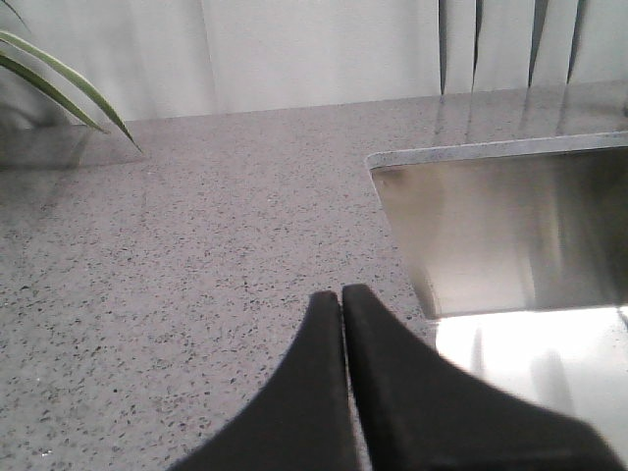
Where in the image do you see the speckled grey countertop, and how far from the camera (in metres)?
[197, 246], 0.332 metres

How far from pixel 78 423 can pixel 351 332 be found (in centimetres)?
16.5

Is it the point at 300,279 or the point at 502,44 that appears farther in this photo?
the point at 502,44

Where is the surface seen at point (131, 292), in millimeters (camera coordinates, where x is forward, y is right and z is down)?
(289, -103, 47)

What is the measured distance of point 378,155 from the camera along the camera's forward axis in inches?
18.29

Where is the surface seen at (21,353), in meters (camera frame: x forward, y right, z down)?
(0.249, -0.146, 0.071)

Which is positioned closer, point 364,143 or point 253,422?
point 253,422

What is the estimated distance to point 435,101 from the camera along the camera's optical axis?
1.929ft

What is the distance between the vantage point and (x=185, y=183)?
433 millimetres

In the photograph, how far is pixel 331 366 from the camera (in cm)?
8.2

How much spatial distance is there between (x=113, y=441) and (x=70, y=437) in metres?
0.02

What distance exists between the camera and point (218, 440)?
63mm

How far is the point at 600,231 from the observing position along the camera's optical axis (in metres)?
0.49

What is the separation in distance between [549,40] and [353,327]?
23.43 inches

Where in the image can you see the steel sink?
(510, 226)

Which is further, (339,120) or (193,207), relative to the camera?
(339,120)

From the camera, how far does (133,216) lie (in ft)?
1.25

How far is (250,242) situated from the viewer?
0.33 m

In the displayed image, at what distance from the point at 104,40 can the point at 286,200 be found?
348 millimetres
